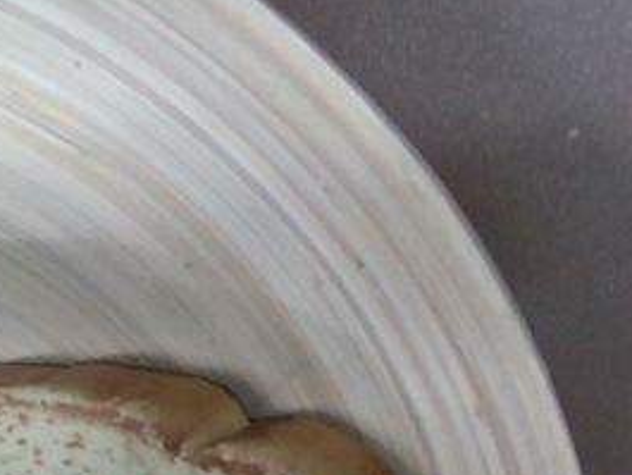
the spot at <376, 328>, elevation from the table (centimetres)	2.8
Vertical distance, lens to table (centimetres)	17.1
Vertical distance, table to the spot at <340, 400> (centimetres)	2.4
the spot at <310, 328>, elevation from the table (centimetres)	2.4
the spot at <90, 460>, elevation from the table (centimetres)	3.4
